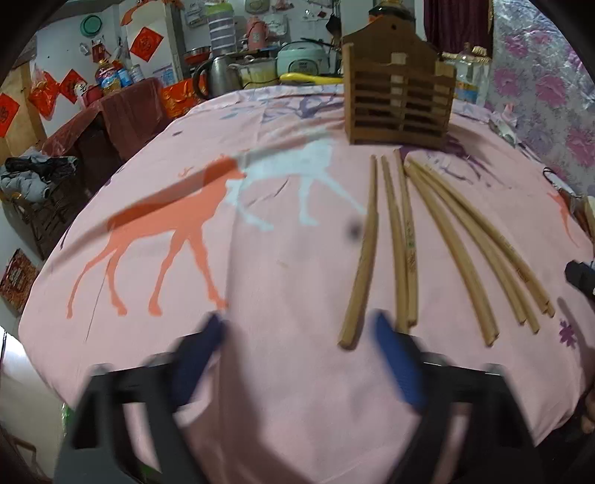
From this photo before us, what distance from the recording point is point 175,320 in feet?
0.407

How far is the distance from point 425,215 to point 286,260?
12.4cm

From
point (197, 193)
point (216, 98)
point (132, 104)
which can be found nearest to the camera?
point (197, 193)

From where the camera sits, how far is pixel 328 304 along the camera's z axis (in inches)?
5.02

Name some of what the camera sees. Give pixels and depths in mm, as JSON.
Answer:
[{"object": "pink tablecloth", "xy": [290, 261], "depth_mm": 150}, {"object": "slatted wooden utensil holder", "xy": [400, 104], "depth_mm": 222}]

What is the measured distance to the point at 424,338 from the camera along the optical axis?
10.8 centimetres

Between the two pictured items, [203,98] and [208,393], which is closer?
[208,393]

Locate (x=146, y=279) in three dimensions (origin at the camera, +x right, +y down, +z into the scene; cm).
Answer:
(-11.6, 1.9, 14.6)

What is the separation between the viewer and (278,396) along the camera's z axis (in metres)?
0.095

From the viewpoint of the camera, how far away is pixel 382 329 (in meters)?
0.098

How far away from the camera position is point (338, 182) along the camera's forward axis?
0.676 feet

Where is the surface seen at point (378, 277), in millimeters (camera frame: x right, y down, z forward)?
(50, 15, 137)

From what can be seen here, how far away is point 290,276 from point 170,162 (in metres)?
0.274

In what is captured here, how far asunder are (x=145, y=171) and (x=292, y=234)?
0.274 m

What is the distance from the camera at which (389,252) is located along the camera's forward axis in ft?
0.490

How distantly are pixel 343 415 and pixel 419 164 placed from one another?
0.253 m

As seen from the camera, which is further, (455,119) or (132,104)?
(132,104)

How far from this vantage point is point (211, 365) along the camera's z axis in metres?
0.106
